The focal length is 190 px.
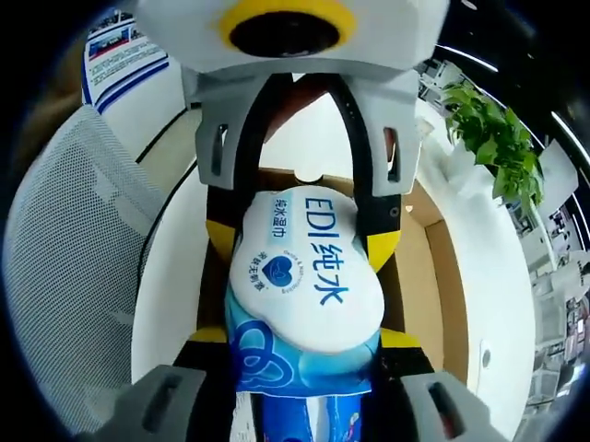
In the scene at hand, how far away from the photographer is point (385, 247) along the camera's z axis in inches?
4.13

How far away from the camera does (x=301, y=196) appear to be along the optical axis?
0.388 feet

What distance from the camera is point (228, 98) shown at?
0.068 meters

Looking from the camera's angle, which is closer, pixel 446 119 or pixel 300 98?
pixel 300 98

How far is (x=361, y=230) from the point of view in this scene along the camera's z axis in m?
0.105

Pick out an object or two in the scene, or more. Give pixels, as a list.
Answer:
- green plant (498, 138)

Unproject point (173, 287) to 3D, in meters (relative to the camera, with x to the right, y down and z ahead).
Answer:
(-0.151, 0.059, 0.186)

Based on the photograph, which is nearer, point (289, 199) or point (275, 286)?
point (275, 286)

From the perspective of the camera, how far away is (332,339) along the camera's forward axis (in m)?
0.072

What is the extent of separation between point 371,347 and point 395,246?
0.058 meters

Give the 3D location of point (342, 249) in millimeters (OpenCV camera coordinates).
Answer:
(20, 6, 98)

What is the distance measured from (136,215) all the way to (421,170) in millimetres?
590

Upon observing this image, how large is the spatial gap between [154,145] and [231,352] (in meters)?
2.098

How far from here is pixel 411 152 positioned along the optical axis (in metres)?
0.073

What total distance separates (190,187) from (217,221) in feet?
0.665

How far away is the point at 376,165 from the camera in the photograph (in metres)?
0.078

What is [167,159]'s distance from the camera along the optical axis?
1258mm

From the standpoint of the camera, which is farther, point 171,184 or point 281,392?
point 171,184
